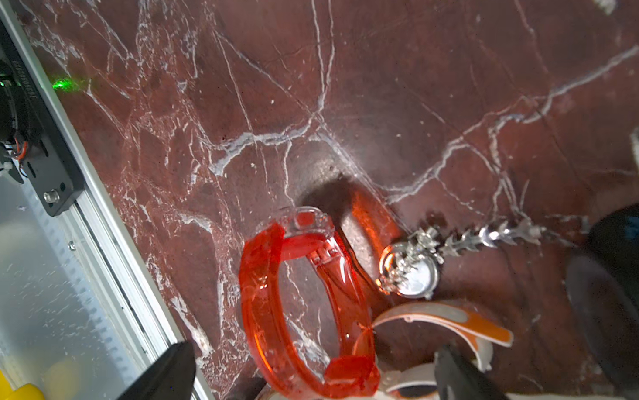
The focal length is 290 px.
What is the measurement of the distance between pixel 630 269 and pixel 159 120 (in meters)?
0.230

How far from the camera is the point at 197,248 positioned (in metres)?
0.210

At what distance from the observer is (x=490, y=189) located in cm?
12.0

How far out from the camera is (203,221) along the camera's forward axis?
0.656 ft

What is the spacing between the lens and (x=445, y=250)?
13.4cm

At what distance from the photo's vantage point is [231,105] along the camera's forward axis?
163mm

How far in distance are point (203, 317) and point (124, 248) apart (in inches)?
3.77

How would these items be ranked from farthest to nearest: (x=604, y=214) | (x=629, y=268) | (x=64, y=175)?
(x=64, y=175) → (x=604, y=214) → (x=629, y=268)

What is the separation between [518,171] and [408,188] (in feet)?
0.135

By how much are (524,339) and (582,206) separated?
0.058m

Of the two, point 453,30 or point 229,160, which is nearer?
point 453,30

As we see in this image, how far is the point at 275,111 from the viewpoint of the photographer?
0.498 feet

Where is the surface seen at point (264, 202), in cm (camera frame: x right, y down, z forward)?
(-3.3, 0.1, 17.2)

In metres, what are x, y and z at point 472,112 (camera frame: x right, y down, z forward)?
(0.059, -0.032, 0.115)

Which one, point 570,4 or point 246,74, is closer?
point 570,4

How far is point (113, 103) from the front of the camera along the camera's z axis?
0.208m

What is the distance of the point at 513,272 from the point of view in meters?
0.125

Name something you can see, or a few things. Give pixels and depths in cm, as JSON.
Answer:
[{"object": "translucent red watch", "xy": [255, 295], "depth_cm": 11.3}]
